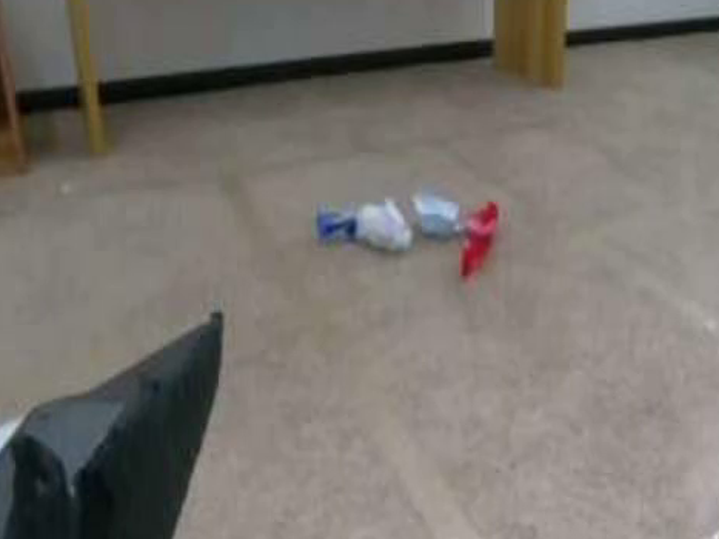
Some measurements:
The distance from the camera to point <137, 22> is 2.33 meters.
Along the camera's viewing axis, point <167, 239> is 1.47 meters out.
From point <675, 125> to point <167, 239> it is 1.33 meters.
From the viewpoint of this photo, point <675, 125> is 1.96 meters away.
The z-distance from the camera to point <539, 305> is 1.17 meters.
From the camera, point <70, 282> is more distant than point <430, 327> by 0.20 meters.
